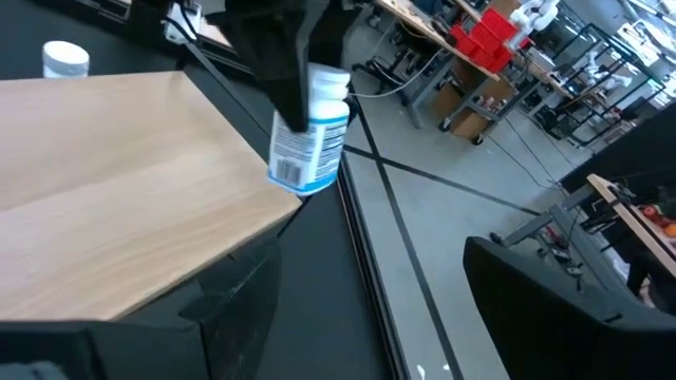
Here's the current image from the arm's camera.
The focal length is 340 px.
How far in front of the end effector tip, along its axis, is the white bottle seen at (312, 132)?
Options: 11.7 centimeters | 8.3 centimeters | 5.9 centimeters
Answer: 11.7 centimeters
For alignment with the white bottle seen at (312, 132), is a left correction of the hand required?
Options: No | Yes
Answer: Yes
